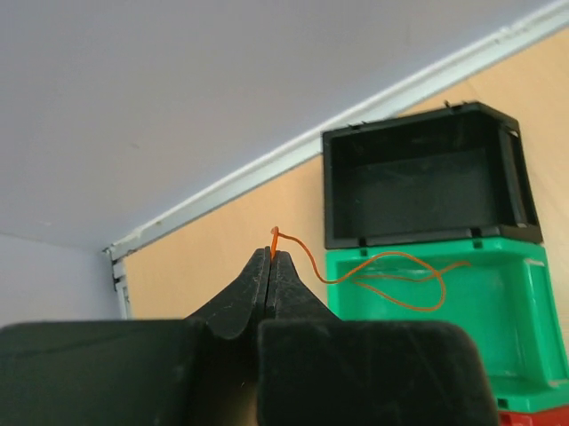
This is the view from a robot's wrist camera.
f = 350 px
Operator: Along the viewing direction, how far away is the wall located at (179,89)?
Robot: 12.5 inches
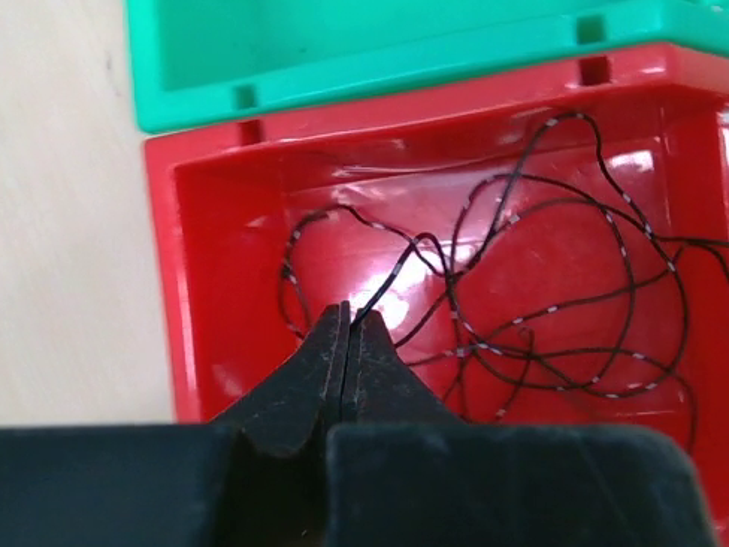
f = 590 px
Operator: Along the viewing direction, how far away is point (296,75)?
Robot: 6.0 inches
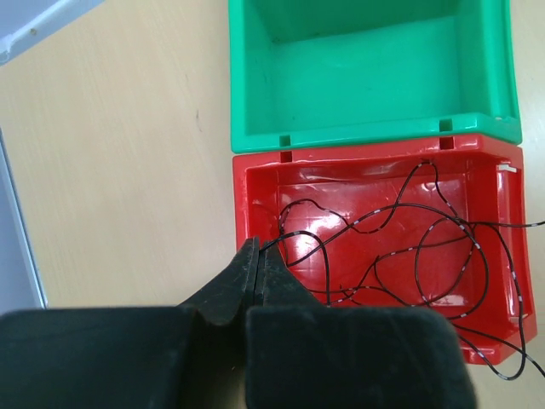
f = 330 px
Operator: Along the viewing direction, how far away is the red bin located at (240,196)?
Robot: 8.1 inches
